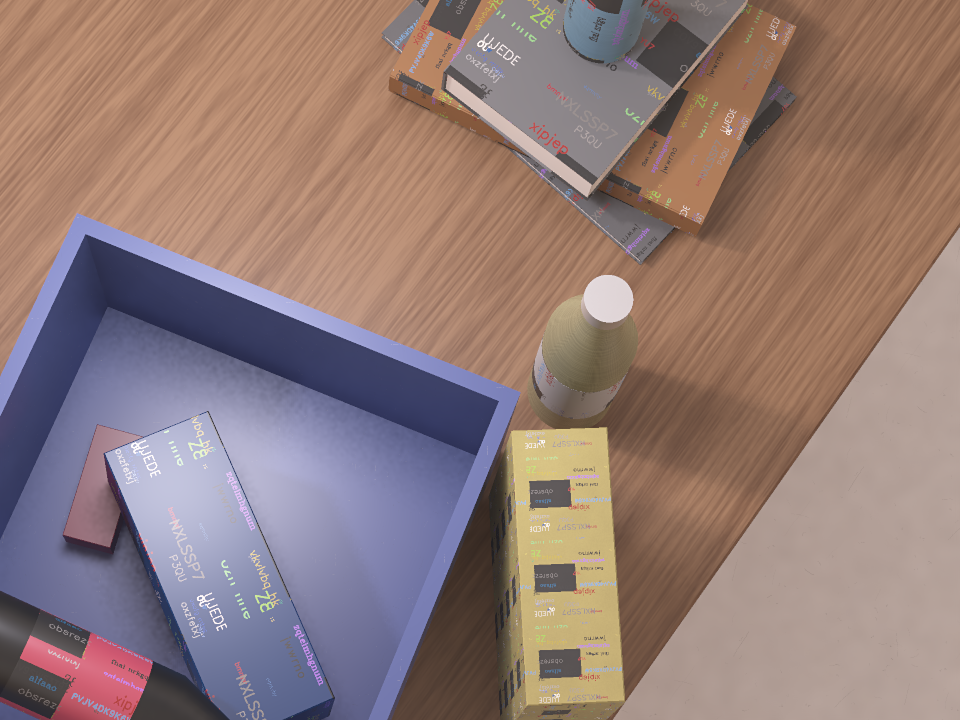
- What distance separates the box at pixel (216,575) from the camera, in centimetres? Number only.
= 153
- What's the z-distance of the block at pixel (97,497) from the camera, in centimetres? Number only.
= 162
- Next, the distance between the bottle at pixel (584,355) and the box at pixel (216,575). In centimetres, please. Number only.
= 27
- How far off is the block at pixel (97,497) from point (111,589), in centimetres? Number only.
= 6
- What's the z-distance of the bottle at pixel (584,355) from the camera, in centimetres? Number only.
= 152
